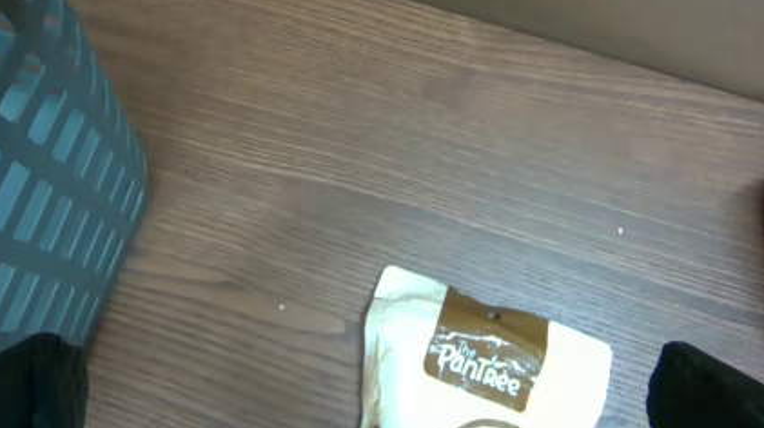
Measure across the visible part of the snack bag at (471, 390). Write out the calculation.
True size ≈ 14.9 cm
Edge pixels: (363, 375), (602, 409)
Apparent size = √((602 − 363)² + (409 − 375)²) = 241 px
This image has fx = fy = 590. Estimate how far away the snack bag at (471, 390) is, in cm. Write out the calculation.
Depth = focal length × true size / apparent size = 590 × 14.9 / 241 = 36.5 cm
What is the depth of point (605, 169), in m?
0.428
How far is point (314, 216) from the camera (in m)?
0.413
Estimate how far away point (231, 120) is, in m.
0.439
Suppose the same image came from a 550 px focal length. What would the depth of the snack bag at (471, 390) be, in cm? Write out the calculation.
Depth = focal length × true size / apparent size = 550 × 14.9 / 241 = 34.0 cm
